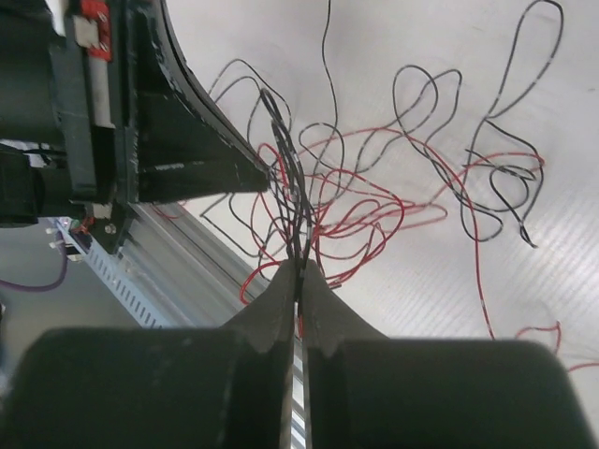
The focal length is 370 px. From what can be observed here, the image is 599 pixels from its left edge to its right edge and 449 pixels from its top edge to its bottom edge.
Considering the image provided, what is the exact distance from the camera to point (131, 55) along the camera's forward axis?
140 mm

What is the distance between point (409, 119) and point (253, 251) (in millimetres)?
193

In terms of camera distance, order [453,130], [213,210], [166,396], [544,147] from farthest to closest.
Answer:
1. [213,210]
2. [453,130]
3. [544,147]
4. [166,396]

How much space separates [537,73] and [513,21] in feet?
0.137

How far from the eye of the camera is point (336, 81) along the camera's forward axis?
1.058 ft

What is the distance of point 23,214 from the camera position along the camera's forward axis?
0.396 metres

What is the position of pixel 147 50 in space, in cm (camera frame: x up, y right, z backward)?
(6.9, -6.1, -14.2)

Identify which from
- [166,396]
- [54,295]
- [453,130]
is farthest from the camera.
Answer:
[54,295]

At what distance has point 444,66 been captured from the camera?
283 mm

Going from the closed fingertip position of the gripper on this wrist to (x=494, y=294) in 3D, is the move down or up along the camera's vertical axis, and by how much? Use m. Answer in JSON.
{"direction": "down", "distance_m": 0.033}

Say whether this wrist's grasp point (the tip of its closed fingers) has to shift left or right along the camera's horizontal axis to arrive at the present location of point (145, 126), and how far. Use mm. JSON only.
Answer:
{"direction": "left", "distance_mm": 70}

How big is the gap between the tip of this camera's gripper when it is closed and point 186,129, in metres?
0.090

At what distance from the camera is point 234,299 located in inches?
15.32

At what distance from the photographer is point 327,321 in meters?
0.085

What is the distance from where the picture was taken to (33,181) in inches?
16.09

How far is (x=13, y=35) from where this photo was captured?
0.135 m

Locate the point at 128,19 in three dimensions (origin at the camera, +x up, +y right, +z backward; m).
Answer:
(0.075, -0.063, -0.131)

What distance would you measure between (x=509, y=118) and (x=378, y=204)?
114mm

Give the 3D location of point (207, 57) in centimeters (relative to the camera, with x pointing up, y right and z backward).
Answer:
(17.8, -10.1, -38.3)

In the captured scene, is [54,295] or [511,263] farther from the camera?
[54,295]

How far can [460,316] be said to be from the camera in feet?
0.946

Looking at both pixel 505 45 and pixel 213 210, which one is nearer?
pixel 505 45

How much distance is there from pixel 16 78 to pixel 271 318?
139mm

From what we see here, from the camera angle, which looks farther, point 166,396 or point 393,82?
point 393,82

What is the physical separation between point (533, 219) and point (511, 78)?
10.3 cm

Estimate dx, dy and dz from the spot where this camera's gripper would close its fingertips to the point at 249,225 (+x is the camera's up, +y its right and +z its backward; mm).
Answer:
(19, -54, -225)

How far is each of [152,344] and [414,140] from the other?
293 millimetres
